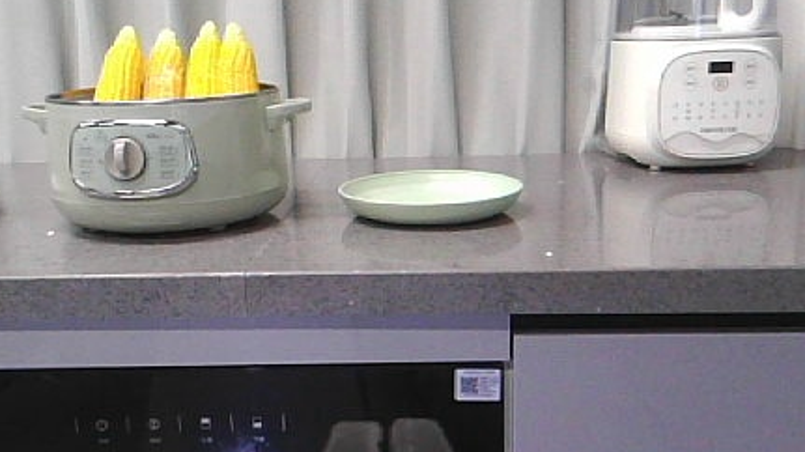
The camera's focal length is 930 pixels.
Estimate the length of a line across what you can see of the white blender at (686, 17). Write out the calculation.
Actual size ≈ 22.0 cm
Opposite edges: (615, 16), (774, 19)
Size in the image = √((774 - 615)² + (19 - 16)²) = 159 px
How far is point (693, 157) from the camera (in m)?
1.16
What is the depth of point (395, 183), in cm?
105.9
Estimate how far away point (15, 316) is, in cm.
79.7
